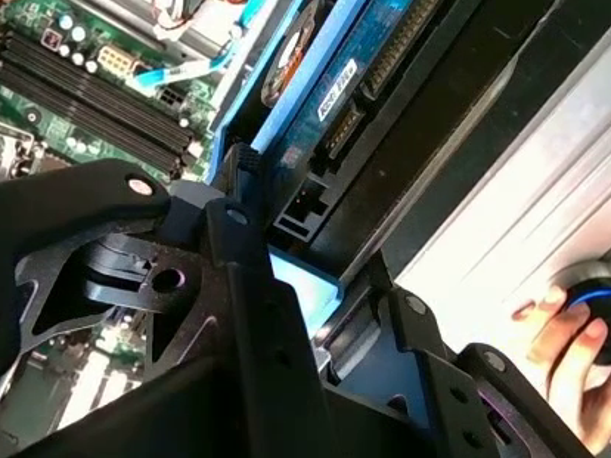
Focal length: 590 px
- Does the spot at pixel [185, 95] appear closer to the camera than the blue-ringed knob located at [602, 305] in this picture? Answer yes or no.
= yes
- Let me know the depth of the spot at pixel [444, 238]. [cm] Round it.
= 45
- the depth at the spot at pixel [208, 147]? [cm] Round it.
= 40
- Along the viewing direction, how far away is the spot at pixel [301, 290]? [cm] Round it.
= 14
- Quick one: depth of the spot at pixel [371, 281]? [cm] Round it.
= 14
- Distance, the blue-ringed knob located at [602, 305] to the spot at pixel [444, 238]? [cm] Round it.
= 12
